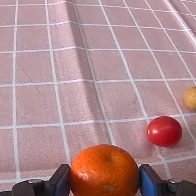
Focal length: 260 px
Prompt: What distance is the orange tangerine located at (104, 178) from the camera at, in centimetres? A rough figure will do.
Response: It's about 13 centimeters away.

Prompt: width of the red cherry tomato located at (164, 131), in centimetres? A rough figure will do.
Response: Somewhere near 3 centimeters.

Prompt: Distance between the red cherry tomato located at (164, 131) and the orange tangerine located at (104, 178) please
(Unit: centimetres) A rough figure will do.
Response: It's about 9 centimeters.

